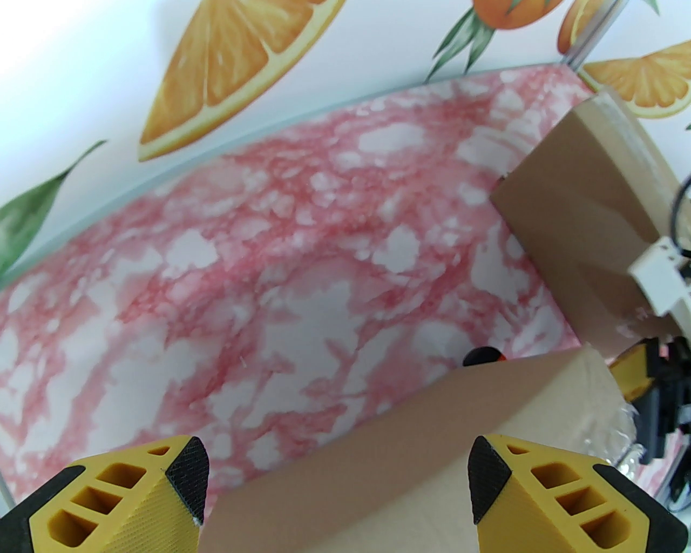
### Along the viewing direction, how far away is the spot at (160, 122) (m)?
Depth: 0.281 meters.

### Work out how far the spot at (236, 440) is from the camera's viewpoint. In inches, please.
It's roughly 10.4 inches from the lens.

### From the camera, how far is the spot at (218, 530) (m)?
Somewhere near 0.159 meters.

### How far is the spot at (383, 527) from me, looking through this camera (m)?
I'd estimate 0.111 meters.

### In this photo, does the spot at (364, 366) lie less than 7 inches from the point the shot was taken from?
Nope

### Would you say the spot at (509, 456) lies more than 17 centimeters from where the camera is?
Nope

